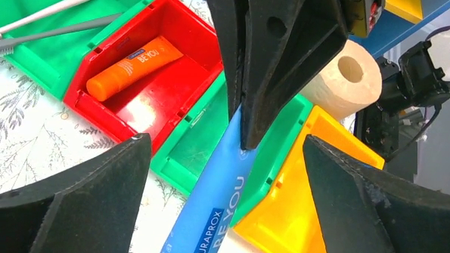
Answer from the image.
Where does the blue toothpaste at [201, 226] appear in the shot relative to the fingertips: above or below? below
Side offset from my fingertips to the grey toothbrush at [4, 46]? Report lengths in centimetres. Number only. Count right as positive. -24.0
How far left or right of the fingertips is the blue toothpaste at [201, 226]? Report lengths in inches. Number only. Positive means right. -0.5
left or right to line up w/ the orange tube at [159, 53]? left
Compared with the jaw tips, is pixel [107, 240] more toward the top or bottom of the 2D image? bottom
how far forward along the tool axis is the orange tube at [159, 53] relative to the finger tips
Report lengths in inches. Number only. 9.1
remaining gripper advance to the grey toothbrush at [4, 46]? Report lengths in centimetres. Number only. 16.6
